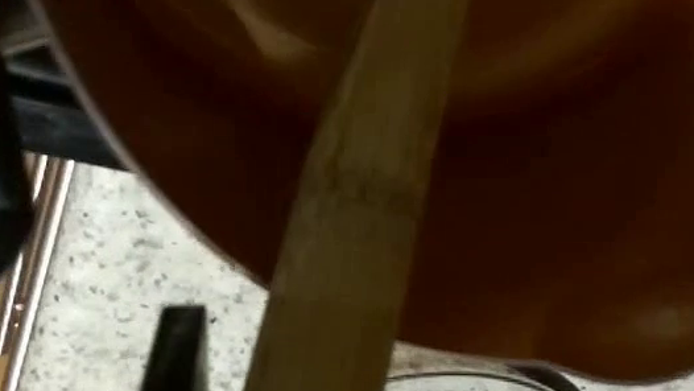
> Give the depth of pixel column 656, row 349 relative to the camera.
It's 20.7 centimeters away.
> distance camera pixel column 428, row 152
It's about 17.8 centimeters away.
> Tell me the distance between the camera and pixel column 280, row 333.
Around 16.4 centimeters.
> Of the two, pixel column 447, row 322 and pixel column 135, row 128, which one is farther back?
Pixel column 447, row 322 is farther.
> From this vantage point, how far off is pixel column 484, row 136?
29.8 centimeters, roughly.
> Report the depth value at pixel column 416, row 278.
The depth is 21.3 centimeters.
> Calculate the distance from pixel column 135, row 128 to pixel column 280, row 333.
Around 4.4 centimeters.
